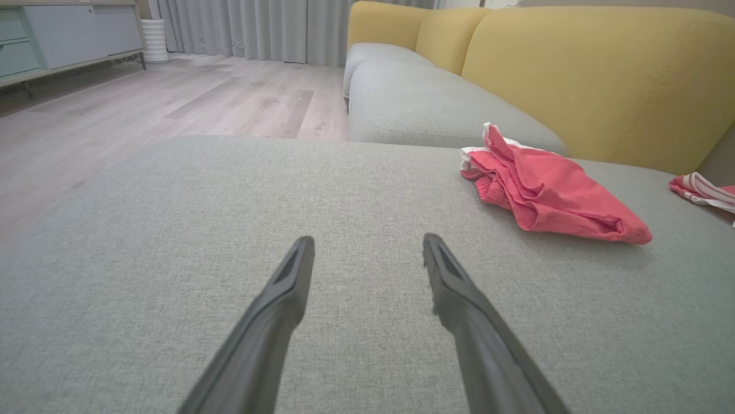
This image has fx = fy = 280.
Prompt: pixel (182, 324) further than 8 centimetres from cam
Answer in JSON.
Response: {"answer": true}

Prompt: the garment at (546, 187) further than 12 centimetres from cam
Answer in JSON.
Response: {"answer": true}

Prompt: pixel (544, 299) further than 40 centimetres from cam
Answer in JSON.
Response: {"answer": false}

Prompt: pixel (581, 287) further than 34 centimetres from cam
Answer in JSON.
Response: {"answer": false}

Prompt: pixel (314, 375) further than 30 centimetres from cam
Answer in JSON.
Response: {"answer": false}

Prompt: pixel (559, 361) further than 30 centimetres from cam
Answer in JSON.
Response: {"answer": false}

